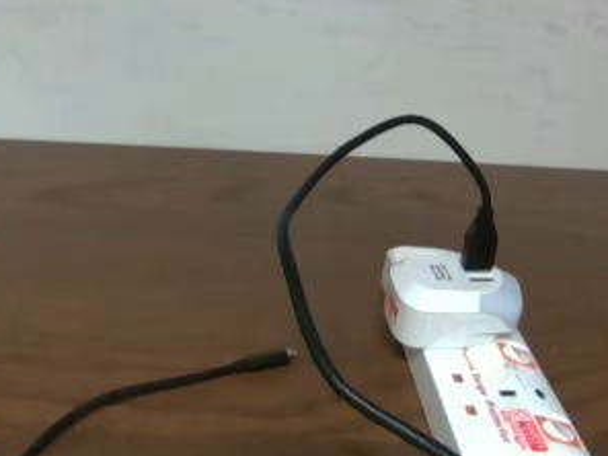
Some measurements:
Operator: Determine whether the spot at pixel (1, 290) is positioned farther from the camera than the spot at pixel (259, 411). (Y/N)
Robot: Y
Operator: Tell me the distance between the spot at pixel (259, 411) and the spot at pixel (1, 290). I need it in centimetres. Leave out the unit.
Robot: 18.5
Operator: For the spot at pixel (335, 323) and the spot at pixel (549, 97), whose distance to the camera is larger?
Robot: spot at pixel (549, 97)
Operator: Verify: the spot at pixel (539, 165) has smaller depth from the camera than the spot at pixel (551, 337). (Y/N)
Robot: N
